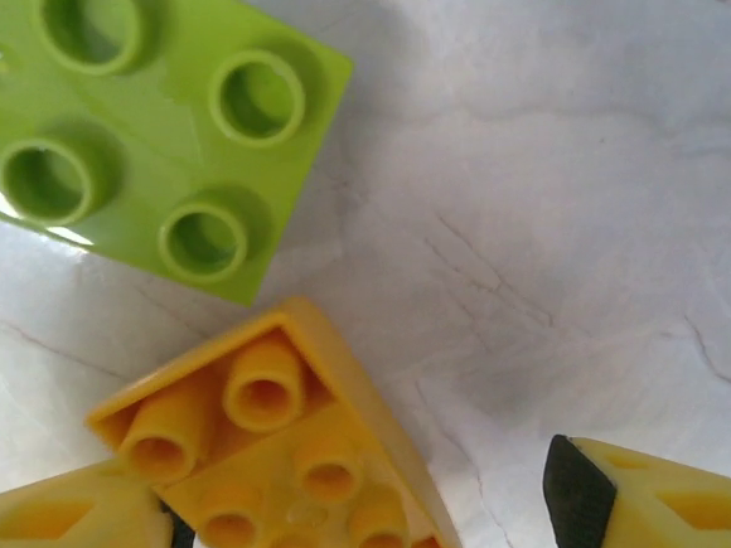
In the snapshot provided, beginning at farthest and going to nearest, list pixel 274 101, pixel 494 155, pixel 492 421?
pixel 492 421 > pixel 494 155 > pixel 274 101

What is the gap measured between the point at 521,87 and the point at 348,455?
5.8cm

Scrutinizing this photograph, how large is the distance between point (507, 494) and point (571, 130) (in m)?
0.075

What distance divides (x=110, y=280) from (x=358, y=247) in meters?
0.039

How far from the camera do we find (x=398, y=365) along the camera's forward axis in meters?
0.089

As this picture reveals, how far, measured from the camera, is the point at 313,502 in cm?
6.9

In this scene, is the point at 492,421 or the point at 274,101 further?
the point at 492,421

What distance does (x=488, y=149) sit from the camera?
0.076 metres

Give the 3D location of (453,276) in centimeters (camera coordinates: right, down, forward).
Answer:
(1.5, 0.0, 8.3)

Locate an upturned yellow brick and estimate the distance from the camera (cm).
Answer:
(284, 479), 7.0 cm

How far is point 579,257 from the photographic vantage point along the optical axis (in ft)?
0.278

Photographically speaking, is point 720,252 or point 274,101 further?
point 720,252

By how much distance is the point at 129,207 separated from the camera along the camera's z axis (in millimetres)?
54

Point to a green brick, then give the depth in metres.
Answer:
(145, 114), 0.050 metres

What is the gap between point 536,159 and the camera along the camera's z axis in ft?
0.253

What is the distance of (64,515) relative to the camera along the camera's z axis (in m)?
0.070

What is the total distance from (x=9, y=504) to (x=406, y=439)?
6.2cm

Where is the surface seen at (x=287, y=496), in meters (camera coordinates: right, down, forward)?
(-0.011, 0.032, 0.071)

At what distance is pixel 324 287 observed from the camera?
0.081m
